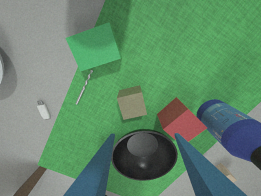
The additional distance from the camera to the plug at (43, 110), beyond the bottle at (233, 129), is 62 mm.
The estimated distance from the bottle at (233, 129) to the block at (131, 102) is 125 mm.
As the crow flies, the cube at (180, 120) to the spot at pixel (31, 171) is 2195 mm.
